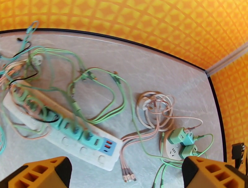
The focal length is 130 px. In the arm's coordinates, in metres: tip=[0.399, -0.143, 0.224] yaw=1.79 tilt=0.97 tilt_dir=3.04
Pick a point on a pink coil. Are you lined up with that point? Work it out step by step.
Pink coil: pixel (155, 106)
Where the gripper would land if it went straight down: (87, 155)
Offset right in the picture ~ 0.195 m
Offset up in the picture ~ 0.147 m
Picture right, in the arm's axes = (cos(yaw), sin(yaw)) = (cos(1.79), sin(1.79)) = (-0.217, 0.976)
Picture up, in the arm's axes = (-sin(yaw), cos(yaw)) = (-0.976, -0.217)
Move = offset right * picture right + offset up * picture up = 0.195 * (-0.217, 0.976) + 0.147 * (-0.976, -0.217) = (-0.186, 0.158) m
Goal = tip + move = (0.399, -0.143) + (-0.186, 0.158) = (0.213, 0.015) m
Length of the move = sqrt((-0.186)**2 + 0.158**2) = 0.244 m
Lined up (within 0.02 m)? 0.244 >= 0.02, so no
